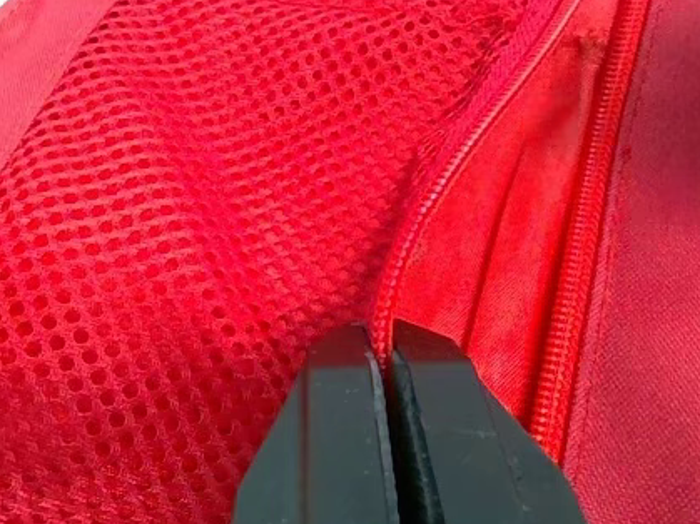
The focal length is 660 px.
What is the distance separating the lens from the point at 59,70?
0.132m

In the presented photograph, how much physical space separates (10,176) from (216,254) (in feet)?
0.144

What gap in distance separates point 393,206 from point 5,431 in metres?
0.071

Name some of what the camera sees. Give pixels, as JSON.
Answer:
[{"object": "mesh", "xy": [386, 354]}]

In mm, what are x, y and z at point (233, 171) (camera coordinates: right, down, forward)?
(-21, -16, 119)

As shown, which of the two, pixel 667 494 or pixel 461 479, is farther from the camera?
pixel 667 494

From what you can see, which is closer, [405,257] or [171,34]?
[405,257]

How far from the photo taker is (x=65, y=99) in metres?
0.126

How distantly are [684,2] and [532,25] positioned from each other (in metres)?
0.035

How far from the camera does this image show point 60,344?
0.099 m

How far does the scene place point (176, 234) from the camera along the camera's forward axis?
108 mm

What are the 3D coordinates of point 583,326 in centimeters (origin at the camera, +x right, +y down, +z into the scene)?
(3.7, 1.0, 10.5)

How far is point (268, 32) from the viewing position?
0.445ft

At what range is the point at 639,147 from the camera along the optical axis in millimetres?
124

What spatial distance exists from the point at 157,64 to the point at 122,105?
0.054 feet

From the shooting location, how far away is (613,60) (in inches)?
5.17

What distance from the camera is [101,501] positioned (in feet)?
0.292

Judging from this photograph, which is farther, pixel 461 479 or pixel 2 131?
pixel 2 131
